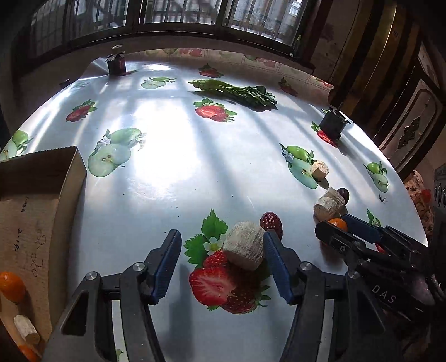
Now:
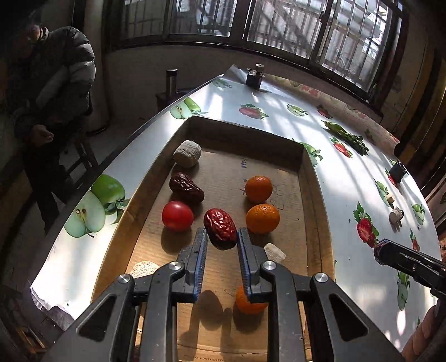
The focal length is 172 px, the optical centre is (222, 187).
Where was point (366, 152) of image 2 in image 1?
[272, 106]
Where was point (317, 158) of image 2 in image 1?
[135, 147]
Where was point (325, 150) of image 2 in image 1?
[168, 126]
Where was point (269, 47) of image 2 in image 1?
[167, 24]
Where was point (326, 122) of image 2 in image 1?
[195, 82]
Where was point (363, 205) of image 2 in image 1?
[226, 212]
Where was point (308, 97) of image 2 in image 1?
[190, 61]
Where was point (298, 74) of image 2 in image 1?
[202, 43]
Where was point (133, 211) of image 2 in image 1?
out of view
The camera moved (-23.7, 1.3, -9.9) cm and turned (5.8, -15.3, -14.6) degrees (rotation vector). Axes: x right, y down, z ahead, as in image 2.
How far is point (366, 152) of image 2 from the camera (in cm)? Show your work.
Same point in image 1: (272, 106)
Lens distortion: too large to triangulate
Depth by eye ≈ 41.8 cm
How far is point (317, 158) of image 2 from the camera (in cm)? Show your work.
Same point in image 1: (135, 147)
Lens distortion: too large to triangulate
Depth by eye ≈ 31.2 cm
